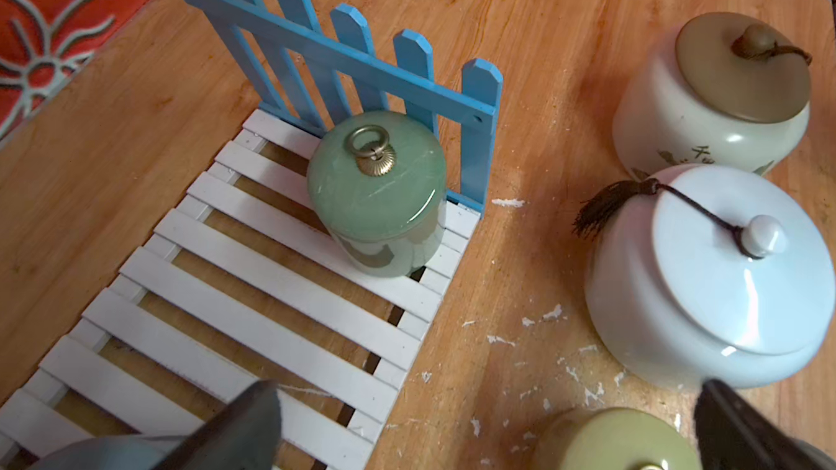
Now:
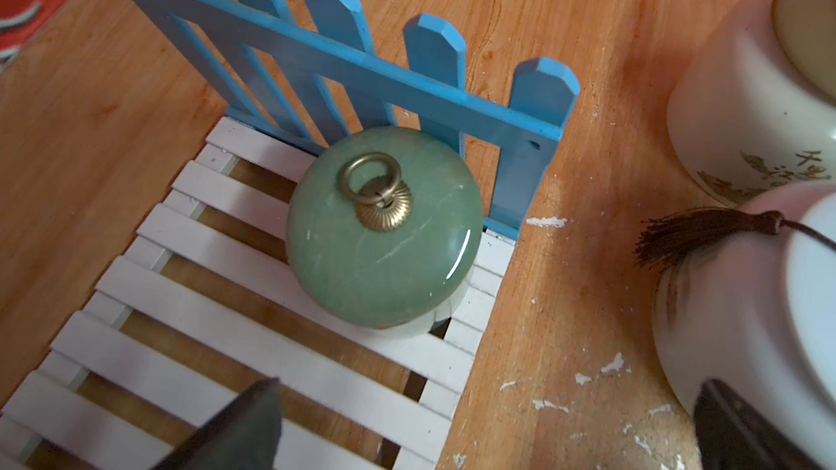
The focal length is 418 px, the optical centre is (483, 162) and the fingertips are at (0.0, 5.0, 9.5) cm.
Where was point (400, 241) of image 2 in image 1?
[386, 183]
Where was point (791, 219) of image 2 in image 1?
[663, 183]
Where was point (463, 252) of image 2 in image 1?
[431, 196]
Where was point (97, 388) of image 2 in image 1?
[153, 303]
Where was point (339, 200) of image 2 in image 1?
[345, 155]
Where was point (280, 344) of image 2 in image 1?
[293, 279]
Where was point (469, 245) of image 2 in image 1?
[436, 192]
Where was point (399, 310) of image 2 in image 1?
[383, 230]
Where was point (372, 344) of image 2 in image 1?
[364, 282]
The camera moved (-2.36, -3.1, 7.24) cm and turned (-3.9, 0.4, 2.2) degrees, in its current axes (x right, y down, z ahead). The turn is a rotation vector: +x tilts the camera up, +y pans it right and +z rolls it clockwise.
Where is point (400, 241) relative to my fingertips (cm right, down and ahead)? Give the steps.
In image 1: (386, 183)
Lens distortion: small
Corrected for the turn = (386, 183) rotated by (3.9, -0.4, -2.2) degrees = (383, 158)
Shift in y = 158 - 241 = -83 px
Pixels from centre = 158 - 162 = -4 px
Depth = (focal length · move down - pixels from centre · move ahead) / shift = (418 · (-3.1) - (-4) · 7.24) / (-83) = (-1295.8 - (-28.96)) / (-83) = -1266.84 / (-83) = 15.3 cm
Right of the camera ≈ -3.0 cm
Down from the camera ≈ 2.7 cm
From the fingertips = (right, down, depth) - fingertips = (-3.0, 2.7, 15.3) - (0.0, 5.0, 9.5) = (-3.0, -2.3, 5.8) cm
Between the fingers? no
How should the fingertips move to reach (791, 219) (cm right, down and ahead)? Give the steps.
In image 1: (663, 183)
Lens distortion: small
Corrected for the turn = (663, 183) rotated by (3.9, -0.4, -2.2) degrees = (660, 148)
Shift in x = 660 - 791 = -131 px
Pixels from centre = 660 - 483 = 177 px
Depth = (focal length · move right - pixels from centre · move ahead) / shift = (418 · (-2.36) - 177 · 7.24) / (-131) = (-986.48 - 1281.48) / (-131) = -2267.96 / (-131) = 17.3 cm
Right of the camera ≈ 12.7 cm
Down from the camera ≈ 2.2 cm
From the fingertips = (right, down, depth) - fingertips = (12.7, 2.2, 17.3) - (0.0, 5.0, 9.5) = (12.7, -2.8, 7.8) cm
Between the fingers? no
